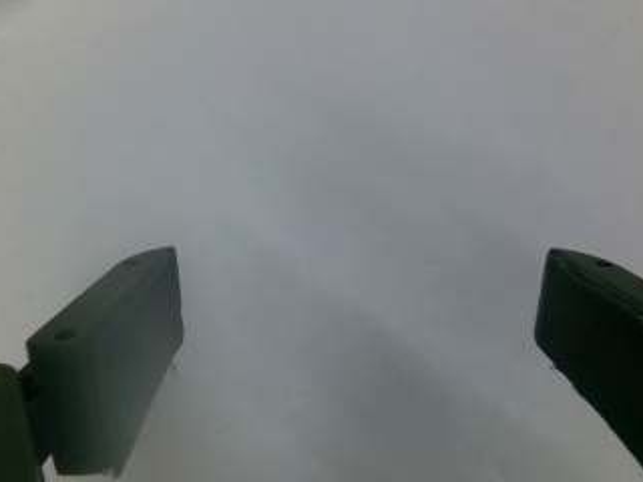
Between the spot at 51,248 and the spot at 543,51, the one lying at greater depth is the spot at 543,51.
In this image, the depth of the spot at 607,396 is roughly 3.1 in.
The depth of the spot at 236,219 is 6.3 in.
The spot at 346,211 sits 6.6 in from the camera.
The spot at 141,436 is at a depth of 5.1 in.
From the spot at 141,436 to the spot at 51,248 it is 2.8 in.
